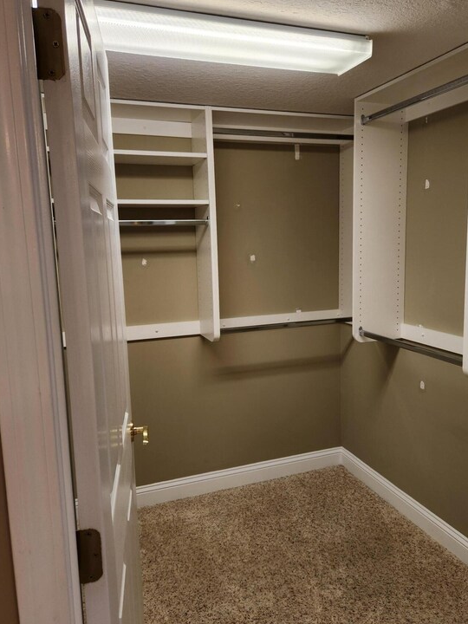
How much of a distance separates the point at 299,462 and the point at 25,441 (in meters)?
2.77

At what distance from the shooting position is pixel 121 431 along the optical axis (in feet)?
3.91

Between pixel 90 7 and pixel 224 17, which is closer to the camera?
pixel 90 7

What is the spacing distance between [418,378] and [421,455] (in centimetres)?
43

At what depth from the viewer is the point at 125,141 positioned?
8.35 ft

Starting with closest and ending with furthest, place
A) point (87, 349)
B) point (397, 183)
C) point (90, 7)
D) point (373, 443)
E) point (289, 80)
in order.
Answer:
point (87, 349) → point (90, 7) → point (289, 80) → point (397, 183) → point (373, 443)

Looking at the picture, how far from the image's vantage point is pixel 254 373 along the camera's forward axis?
301cm

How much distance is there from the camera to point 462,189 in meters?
2.13

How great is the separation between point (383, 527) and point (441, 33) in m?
2.42

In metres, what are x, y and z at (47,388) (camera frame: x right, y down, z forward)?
(-0.27, 0.11, 0.65)

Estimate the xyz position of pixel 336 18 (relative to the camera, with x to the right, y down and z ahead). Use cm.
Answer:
(35, -99, 148)

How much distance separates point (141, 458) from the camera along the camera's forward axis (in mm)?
2828

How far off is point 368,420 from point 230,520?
1074 mm

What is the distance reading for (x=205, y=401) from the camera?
9.61 feet

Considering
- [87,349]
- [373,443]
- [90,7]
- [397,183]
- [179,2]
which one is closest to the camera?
[87,349]

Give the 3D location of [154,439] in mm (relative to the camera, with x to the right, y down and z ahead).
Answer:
(-495, 800, 2850)

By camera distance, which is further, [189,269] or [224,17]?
[189,269]

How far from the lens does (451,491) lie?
232cm

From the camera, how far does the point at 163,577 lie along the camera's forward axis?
225 cm

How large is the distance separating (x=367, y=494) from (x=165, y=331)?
165 cm

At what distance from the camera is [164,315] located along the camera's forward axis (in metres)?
2.76

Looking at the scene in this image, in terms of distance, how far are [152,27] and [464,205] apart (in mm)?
1596

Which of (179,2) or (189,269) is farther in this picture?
(189,269)
